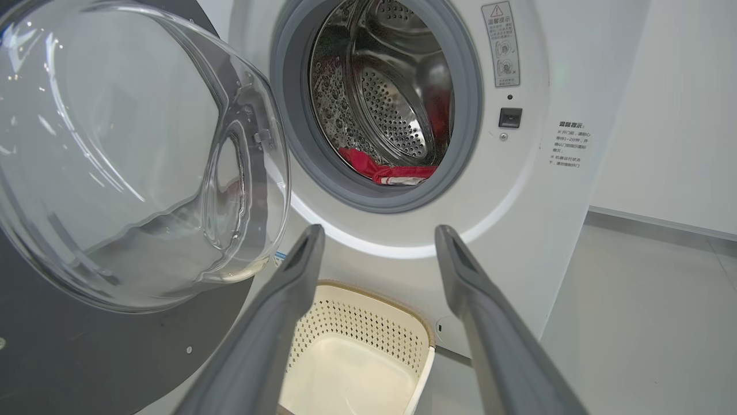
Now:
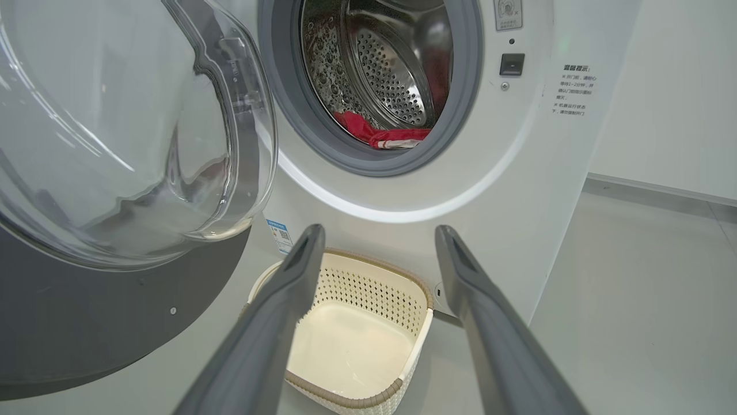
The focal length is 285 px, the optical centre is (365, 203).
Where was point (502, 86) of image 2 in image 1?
[501, 136]
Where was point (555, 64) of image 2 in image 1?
[551, 121]
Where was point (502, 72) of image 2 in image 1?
[501, 124]
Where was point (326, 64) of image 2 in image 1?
[332, 100]
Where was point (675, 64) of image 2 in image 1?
[666, 104]
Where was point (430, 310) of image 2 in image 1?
[432, 348]
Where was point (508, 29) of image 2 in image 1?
[506, 86]
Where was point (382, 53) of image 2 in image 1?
[385, 90]
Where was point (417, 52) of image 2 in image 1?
[418, 90]
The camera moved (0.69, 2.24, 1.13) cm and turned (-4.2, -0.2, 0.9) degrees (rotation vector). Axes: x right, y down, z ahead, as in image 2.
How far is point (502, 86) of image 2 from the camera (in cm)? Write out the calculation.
Same point in image 1: (501, 136)
Lens distortion: small
Without the rotation = (501, 136) rotated by (4.2, 0.2, -0.9) degrees = (504, 111)
Shift in y = 111 - 86 = 25 px
Pixels from centre = 111 - 203 = -92 px
Depth = (focal length * move down - pixels from centre * move ahead) / shift = (285 * 2.24 - (-92) * 1.13) / 25 = (638.4 - (-103.96)) / 25 = 742.36 / 25 = 29.7 cm
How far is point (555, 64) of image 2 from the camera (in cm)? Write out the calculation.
Same point in image 1: (551, 121)
Lens distortion: small
Without the rotation = (551, 121) rotated by (4.2, 0.2, -0.9) degrees = (556, 95)
Shift in y = 95 - 64 = 31 px
Pixels from centre = 95 - 203 = -108 px
Depth = (focal length * move down - pixels from centre * move ahead) / shift = (285 * 2.24 - (-108) * 1.13) / 31 = (638.4 - (-122.04)) / 31 = 760.44 / 31 = 24.5 cm
